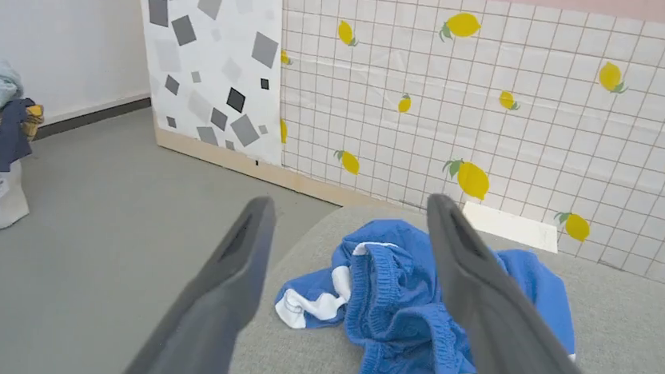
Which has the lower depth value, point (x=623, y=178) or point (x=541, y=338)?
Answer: Point (x=541, y=338).
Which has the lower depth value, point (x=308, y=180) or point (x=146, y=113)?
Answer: Point (x=308, y=180).
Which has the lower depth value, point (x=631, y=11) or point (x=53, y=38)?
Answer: Point (x=631, y=11).
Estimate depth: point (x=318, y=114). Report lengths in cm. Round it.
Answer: 112 cm.
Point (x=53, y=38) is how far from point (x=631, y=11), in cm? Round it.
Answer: 175 cm.
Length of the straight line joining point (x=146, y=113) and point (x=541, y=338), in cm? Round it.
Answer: 203 cm.
